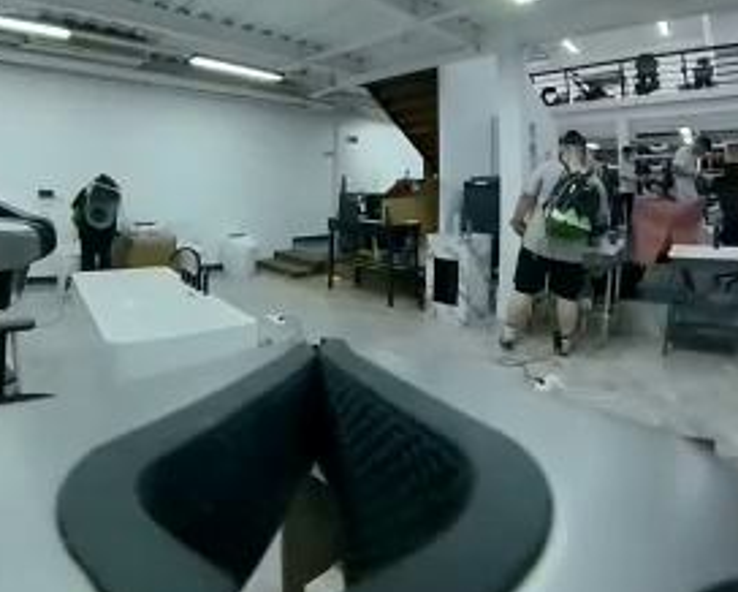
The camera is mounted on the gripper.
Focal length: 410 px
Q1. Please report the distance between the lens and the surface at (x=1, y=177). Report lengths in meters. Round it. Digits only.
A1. 3.6

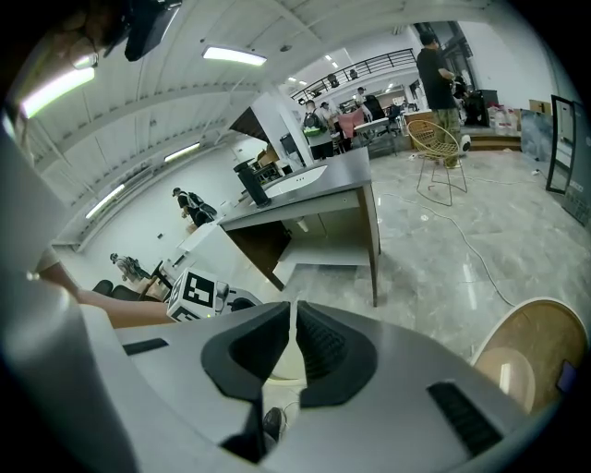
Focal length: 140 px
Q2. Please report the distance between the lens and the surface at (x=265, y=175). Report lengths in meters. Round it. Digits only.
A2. 4.5

